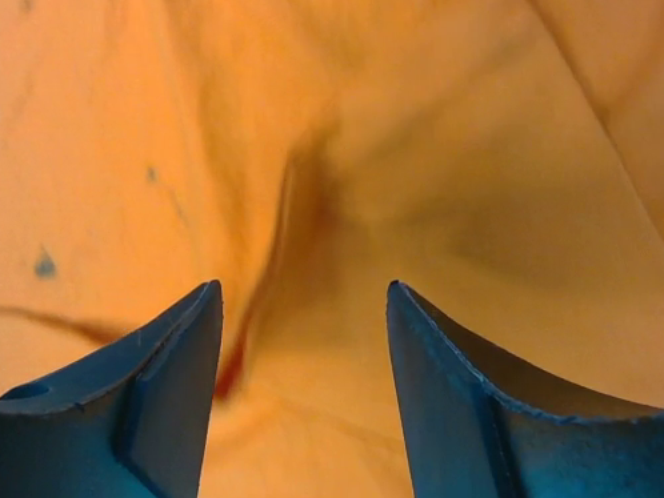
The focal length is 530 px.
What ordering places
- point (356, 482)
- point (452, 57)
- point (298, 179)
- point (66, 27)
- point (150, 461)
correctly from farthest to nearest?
point (356, 482)
point (66, 27)
point (298, 179)
point (452, 57)
point (150, 461)

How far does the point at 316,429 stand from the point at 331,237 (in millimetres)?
91

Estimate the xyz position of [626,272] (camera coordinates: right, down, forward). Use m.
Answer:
(0.082, 0.006, 0.149)

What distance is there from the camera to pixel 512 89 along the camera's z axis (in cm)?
14.4

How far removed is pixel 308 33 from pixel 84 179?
13.3cm

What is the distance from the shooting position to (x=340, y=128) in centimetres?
17.1

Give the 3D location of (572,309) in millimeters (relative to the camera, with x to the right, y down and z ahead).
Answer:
(72, 18, 160)

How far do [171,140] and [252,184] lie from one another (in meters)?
0.040

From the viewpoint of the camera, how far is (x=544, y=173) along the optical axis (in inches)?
5.85

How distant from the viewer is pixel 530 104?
0.143 meters

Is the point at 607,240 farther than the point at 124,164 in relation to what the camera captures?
No

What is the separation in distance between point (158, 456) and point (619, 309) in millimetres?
132

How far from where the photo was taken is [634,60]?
130mm

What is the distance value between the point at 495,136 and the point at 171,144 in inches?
4.85

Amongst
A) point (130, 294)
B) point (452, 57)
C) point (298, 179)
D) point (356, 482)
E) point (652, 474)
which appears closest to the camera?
point (652, 474)

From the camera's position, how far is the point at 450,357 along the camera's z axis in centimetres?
9.2

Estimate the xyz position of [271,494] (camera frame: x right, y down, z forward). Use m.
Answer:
(-0.030, 0.122, 0.261)

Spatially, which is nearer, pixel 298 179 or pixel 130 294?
pixel 298 179

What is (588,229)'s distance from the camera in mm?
149

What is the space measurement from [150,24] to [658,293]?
0.188 m

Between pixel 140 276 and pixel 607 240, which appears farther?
pixel 140 276

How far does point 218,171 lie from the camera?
19.9 cm

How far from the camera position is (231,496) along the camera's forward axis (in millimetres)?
271
